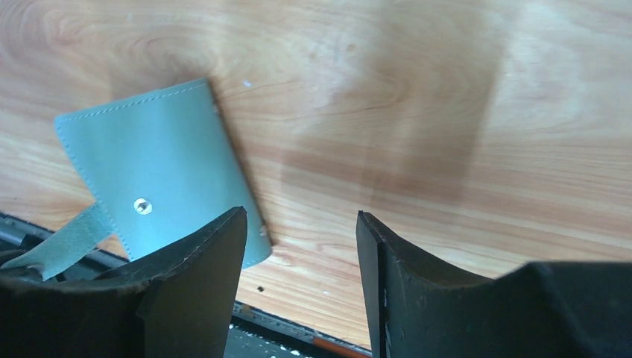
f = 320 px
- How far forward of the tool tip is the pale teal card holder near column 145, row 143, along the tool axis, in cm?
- I'd say 2.6 cm.
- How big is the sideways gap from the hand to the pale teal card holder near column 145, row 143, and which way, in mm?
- Looks like 73 mm to the left.
